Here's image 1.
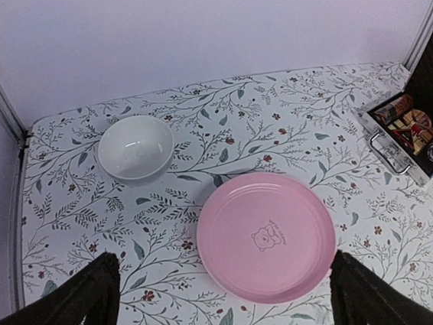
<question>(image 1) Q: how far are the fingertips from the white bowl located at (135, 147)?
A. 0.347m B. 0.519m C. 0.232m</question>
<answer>A. 0.347m</answer>
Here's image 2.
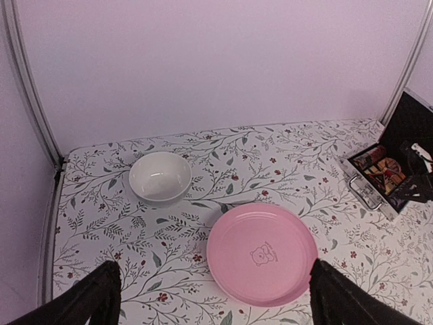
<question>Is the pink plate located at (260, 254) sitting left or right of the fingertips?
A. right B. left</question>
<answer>A. right</answer>
